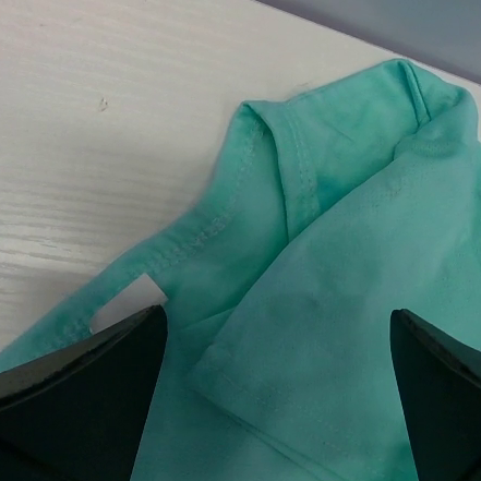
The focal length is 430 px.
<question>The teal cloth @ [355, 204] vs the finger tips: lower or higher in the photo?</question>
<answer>higher</answer>
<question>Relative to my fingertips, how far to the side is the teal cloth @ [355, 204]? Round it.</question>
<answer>right 0.03 m</answer>
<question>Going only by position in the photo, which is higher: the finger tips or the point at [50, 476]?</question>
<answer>the finger tips</answer>
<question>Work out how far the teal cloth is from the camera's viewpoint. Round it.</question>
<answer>0.16 m</answer>
